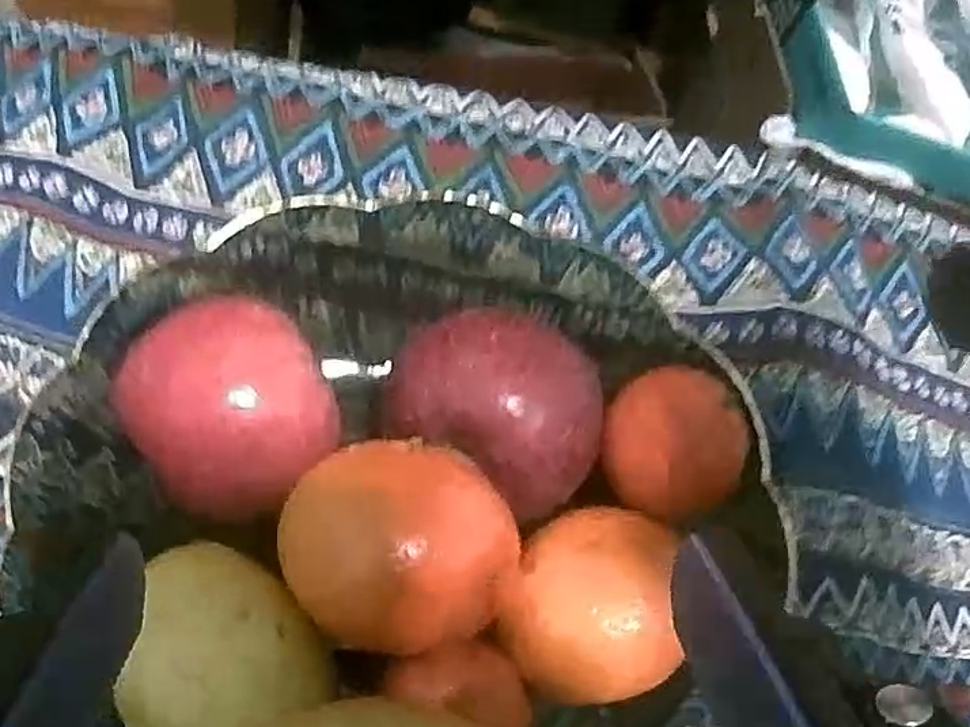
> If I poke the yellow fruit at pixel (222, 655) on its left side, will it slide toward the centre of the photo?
yes
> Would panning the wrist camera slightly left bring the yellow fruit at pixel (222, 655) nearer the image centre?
yes
